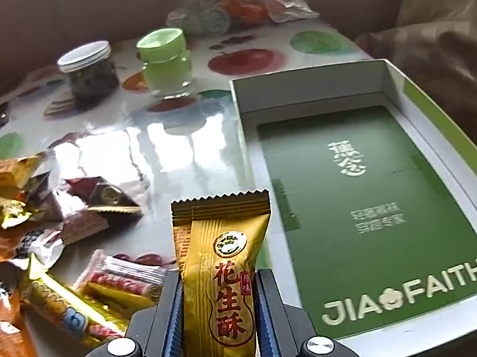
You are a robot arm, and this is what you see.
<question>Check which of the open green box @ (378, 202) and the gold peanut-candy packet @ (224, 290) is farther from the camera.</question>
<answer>the open green box</answer>
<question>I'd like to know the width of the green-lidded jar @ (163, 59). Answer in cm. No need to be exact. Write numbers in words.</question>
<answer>five centimetres</answer>
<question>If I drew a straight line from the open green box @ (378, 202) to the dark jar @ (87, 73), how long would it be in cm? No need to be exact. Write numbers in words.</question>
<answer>thirty-five centimetres</answer>
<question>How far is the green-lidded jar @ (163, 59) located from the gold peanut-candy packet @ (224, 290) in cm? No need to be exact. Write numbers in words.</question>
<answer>thirty centimetres</answer>
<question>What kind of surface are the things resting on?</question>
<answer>They are on a table with a pale, shiny covering decorated with colourful round spots.</answer>
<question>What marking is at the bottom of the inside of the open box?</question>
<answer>The words "JIAO FAITH" are printed there in pale letters, with a small emblem in place of one letter.</answer>
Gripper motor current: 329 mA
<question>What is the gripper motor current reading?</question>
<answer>The gripper motor current is 329 mA.</answer>
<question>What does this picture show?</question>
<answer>A gripper is at a gold snack packet on a table, with other wrapped snacks, two jars and an open green and white box around it.</answer>
